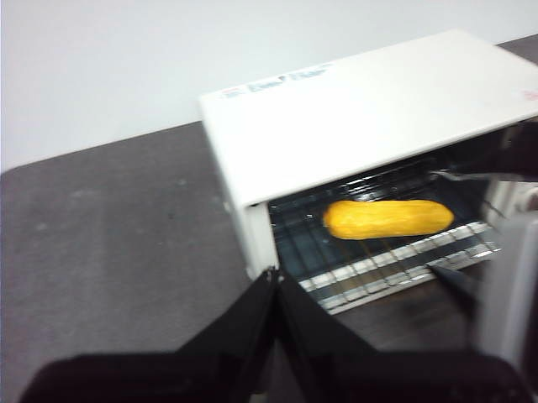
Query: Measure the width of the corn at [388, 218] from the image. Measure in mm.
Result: Around 38 millimeters across.
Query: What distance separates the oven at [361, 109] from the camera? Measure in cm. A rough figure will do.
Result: Somewhere near 38 centimeters.
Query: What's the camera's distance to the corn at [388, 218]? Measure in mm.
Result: Roughly 391 millimeters from the viewpoint.
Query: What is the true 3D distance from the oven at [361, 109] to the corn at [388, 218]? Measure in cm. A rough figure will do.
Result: Roughly 11 centimeters in a straight line.
